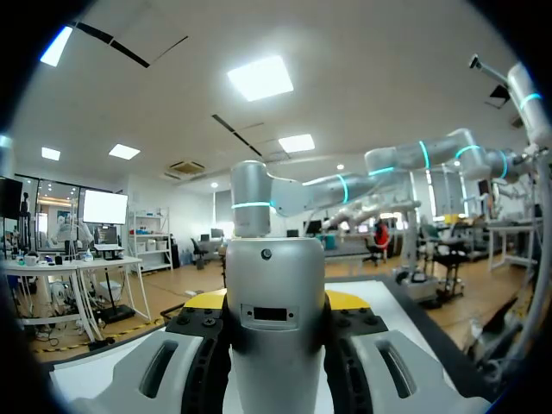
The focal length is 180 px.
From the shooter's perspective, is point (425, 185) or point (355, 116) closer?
point (355, 116)

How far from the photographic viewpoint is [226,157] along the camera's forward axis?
3776mm

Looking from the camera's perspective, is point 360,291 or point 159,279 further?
point 159,279

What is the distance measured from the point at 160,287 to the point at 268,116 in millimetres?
3445

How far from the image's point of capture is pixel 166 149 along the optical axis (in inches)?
114.19

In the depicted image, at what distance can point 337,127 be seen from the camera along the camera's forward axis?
109.68 inches

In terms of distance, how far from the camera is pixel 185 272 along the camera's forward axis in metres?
3.891

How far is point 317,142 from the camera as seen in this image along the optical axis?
3387mm

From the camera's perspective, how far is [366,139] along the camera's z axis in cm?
315.9

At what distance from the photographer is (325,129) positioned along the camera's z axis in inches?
114.24

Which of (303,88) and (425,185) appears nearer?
(303,88)

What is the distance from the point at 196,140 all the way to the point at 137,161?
1697mm

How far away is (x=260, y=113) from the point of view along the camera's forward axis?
2356 mm

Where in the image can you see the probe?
(276,311)

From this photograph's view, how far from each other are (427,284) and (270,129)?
10.320ft

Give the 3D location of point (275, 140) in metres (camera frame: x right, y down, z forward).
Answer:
(-0.086, -1.375, 3.233)

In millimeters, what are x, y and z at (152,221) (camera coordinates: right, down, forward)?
(-3469, 208, 4084)

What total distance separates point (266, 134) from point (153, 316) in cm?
325.8
